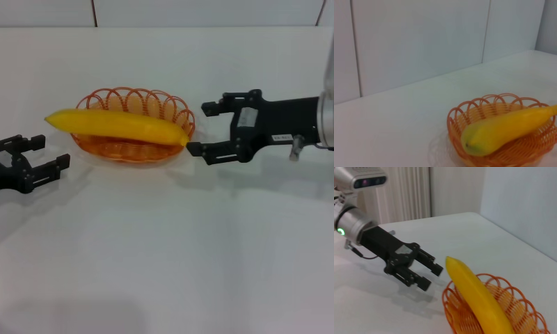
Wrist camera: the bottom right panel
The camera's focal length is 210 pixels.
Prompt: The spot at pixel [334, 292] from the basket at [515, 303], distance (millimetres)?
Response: ~319 mm

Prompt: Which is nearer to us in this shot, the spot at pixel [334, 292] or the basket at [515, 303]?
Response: the basket at [515, 303]

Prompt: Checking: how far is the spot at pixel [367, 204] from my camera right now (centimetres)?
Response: ~153.3 cm

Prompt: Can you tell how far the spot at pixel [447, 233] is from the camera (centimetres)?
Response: ~62.1 cm

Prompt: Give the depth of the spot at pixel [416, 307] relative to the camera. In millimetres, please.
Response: ~359 mm

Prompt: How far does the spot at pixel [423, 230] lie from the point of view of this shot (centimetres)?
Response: ~63.8 cm

